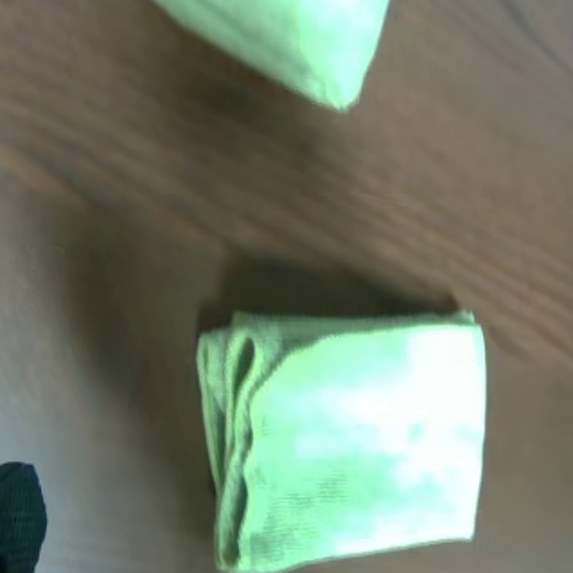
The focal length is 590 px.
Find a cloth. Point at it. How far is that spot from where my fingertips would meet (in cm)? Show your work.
Where the fingertips would meet: at (298, 495), depth ≈ 9.5 cm
Cloth: at (345, 397), depth ≈ 25.8 cm
Forward = object depth - fingertip depth = 25.8 - 9.5 = 16.3 cm
Right of the fingertips ≈ 1.9 cm
Down from the fingertips ≈ 1.4 cm
Distance = sqrt(forward^2 + right^2 + down^2) = sqrt(16.3^2 + 1.9^2 + 1.4^2) = 16.5 cm
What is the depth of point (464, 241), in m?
0.358
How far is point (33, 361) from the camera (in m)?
0.245
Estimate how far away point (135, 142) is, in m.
0.273
